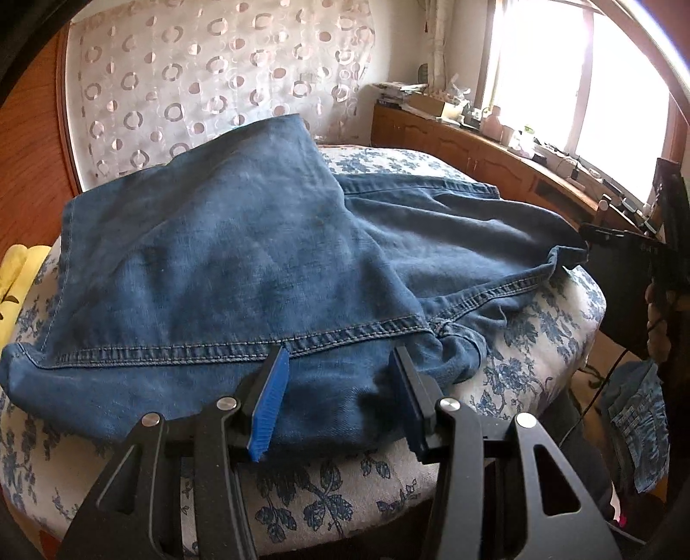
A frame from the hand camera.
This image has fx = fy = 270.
distance the point at (220, 142) and the point at (399, 249)
(A) 110mm (B) 172mm
=> B
What's the distance to the point at (464, 133) from the camera position?
(A) 720mm (B) 1218mm
=> B
Pick the nearer of the point at (534, 199) and the point at (331, 377).
(A) the point at (331, 377) (B) the point at (534, 199)
=> A
Does the point at (399, 249) lie farther from the camera than the point at (231, 418)?
(A) No (B) Yes
=> B
What depth does the camera see the point at (529, 341) at?
(A) 579mm (B) 163mm (C) 307mm (D) 86mm
=> B
Find the distance between the point at (220, 142) and the camera.
(A) 299mm (B) 176mm
=> B
